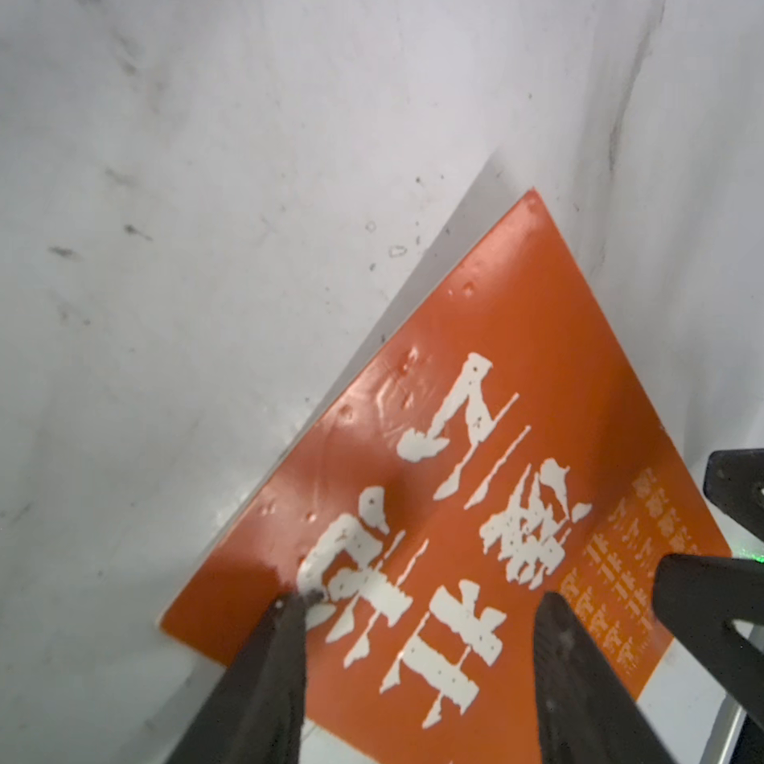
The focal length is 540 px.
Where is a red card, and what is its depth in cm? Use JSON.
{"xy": [487, 477], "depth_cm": 11.9}
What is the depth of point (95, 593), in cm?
7.7
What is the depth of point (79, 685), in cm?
7.6
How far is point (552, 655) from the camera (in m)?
0.079
